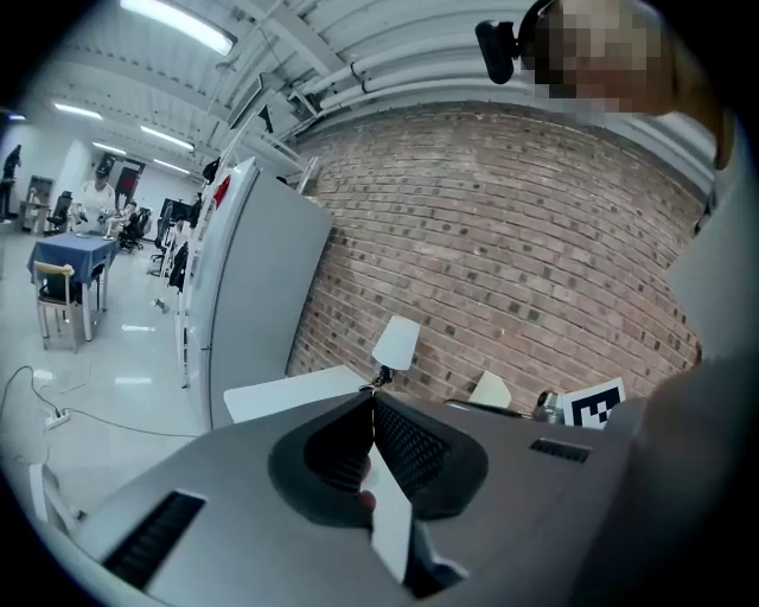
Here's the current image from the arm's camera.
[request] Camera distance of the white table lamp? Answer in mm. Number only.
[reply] 655
